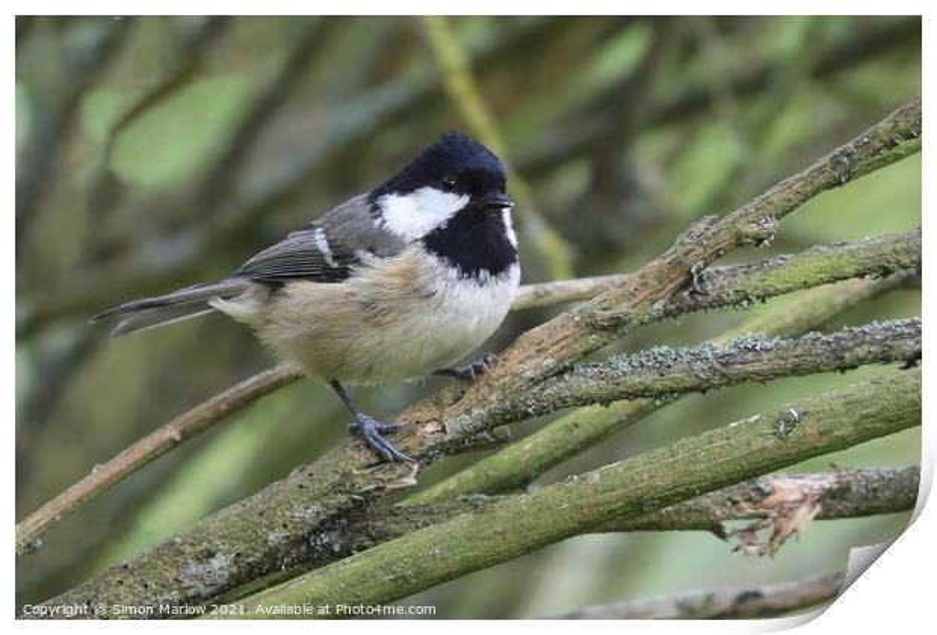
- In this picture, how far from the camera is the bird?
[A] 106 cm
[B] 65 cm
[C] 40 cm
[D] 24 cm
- [C]
